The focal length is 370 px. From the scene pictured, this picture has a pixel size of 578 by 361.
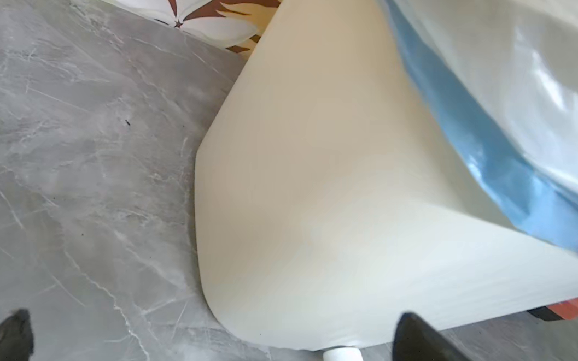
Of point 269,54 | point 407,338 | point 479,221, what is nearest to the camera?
point 407,338

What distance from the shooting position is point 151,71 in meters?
0.395

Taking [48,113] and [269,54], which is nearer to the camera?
[269,54]

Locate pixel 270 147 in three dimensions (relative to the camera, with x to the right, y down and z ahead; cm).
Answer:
(-1.3, -2.0, 23.0)

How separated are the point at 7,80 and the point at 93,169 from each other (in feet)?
0.371

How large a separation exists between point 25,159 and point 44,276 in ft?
0.304

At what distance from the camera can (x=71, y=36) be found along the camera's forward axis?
34.7 cm

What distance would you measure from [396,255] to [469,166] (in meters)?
0.069

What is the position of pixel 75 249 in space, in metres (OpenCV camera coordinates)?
(-0.161, 0.050, 0.258)

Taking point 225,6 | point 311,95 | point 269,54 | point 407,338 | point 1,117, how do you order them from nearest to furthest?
1. point 407,338
2. point 311,95
3. point 269,54
4. point 1,117
5. point 225,6

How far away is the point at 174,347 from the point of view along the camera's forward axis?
275 millimetres

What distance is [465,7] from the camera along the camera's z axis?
118 millimetres

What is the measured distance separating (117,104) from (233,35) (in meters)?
0.239

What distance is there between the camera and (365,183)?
0.579 ft

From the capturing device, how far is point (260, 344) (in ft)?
1.030

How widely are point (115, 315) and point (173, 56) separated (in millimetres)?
294

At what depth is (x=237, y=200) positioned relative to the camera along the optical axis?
0.259m

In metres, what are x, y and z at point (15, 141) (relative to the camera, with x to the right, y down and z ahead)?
(-0.225, -0.028, 0.263)

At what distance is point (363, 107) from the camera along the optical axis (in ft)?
0.556

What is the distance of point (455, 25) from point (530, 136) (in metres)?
0.037

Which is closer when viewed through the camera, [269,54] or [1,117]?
[269,54]

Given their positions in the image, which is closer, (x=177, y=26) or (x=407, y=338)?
(x=407, y=338)

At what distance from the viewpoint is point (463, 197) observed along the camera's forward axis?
157 millimetres
